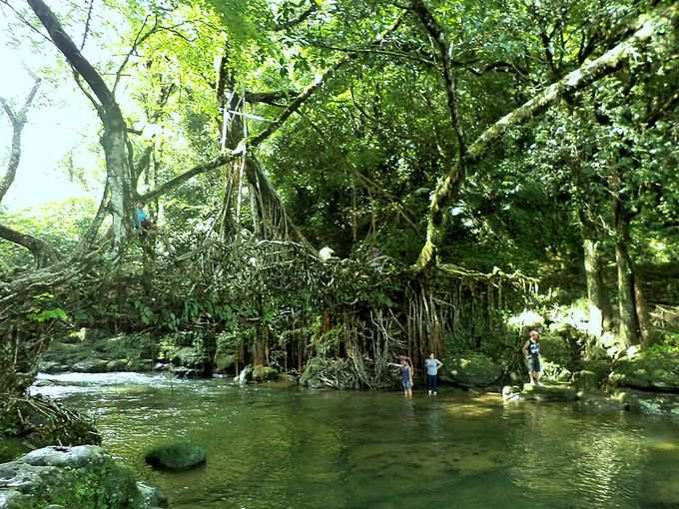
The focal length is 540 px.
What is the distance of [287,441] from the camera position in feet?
29.4

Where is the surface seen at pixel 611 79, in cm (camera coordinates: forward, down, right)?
(982, -320, 497)

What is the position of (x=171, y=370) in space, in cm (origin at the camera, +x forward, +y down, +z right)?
(2067, 447, -646)

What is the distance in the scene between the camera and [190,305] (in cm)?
947

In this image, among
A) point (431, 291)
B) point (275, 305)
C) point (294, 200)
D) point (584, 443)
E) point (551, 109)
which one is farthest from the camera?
point (294, 200)

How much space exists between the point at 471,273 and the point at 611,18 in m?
7.42

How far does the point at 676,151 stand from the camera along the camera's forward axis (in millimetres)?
8562

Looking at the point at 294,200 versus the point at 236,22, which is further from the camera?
the point at 294,200

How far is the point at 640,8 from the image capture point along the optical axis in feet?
26.3

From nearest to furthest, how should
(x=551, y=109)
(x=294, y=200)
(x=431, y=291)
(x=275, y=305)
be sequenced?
1. (x=551, y=109)
2. (x=275, y=305)
3. (x=431, y=291)
4. (x=294, y=200)

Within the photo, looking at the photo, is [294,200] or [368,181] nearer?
[368,181]

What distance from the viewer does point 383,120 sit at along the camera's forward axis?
17688mm

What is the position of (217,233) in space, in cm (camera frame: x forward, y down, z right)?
(1193, -48, -271)

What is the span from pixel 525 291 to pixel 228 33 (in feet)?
34.0

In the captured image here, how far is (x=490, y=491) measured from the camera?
20.5 ft

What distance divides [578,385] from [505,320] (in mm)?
3043

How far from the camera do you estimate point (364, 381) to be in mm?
15133

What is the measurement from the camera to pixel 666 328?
44.2ft

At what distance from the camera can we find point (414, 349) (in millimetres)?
15281

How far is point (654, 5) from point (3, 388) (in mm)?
11042

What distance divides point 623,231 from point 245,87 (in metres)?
9.58

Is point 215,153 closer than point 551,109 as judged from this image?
No

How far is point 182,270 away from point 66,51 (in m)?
3.88
